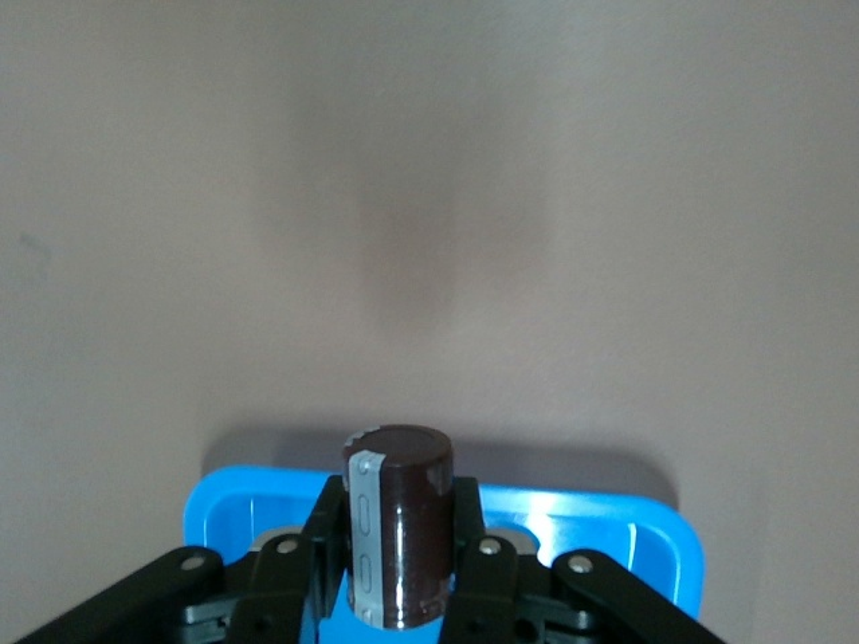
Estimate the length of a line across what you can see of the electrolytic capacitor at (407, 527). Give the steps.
Actual size ≈ 2.7 cm
Endpoints: (349, 527), (452, 527)
Size in the image = 452 - 349 = 103 px
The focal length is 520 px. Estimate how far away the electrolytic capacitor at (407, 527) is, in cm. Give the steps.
Distance from the camera = focal length × actual size / size in the image = 520 × 2.7 / 103 = 13.6 cm
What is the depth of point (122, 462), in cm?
30.3
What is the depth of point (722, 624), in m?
0.282
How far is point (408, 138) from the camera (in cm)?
25.3
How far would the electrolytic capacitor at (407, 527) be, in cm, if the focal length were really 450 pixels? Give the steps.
Distance from the camera = focal length × actual size / size in the image = 450 × 2.7 / 103 = 11.8 cm
